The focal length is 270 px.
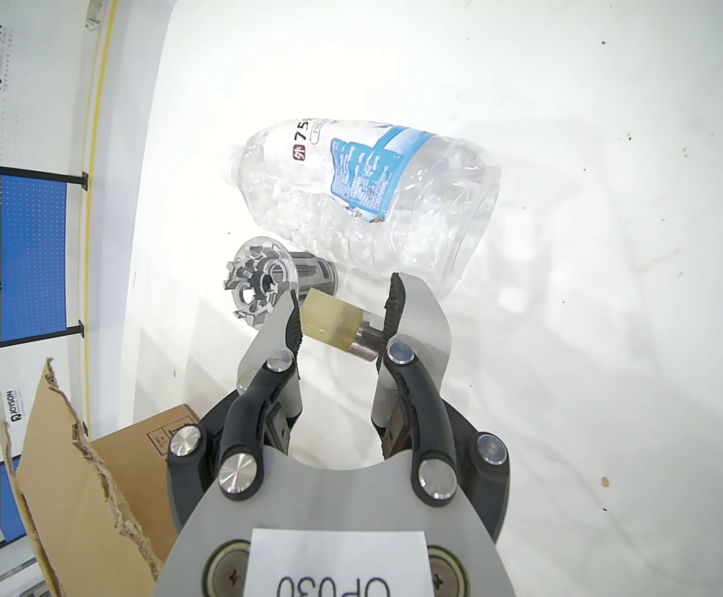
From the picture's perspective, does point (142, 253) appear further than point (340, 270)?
Yes

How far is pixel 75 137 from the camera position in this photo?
195.9cm

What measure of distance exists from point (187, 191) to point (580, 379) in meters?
0.355

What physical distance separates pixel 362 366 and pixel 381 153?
0.136 meters

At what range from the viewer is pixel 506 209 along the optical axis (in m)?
0.132

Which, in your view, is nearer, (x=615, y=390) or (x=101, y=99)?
(x=615, y=390)

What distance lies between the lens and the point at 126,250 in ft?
5.834

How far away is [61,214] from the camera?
204.8 cm

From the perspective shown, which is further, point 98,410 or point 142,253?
point 98,410

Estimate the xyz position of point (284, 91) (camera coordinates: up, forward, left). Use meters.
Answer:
(0.151, 0.203, 0.046)

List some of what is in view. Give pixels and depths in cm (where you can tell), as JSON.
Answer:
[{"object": "bottle", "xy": [366, 191], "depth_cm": 11.7}, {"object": "metal hub", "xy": [262, 280], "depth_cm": 15.8}, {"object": "small cylinder", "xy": [327, 327]}]

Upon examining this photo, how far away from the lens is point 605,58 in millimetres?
102

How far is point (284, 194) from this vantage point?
15.2 cm

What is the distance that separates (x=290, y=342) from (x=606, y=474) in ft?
0.558

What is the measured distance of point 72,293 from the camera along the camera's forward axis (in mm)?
2313

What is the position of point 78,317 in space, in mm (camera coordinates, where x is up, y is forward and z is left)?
(-298, 2437, 2505)

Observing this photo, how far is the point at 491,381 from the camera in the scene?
143 millimetres

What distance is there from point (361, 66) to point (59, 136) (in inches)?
115.17
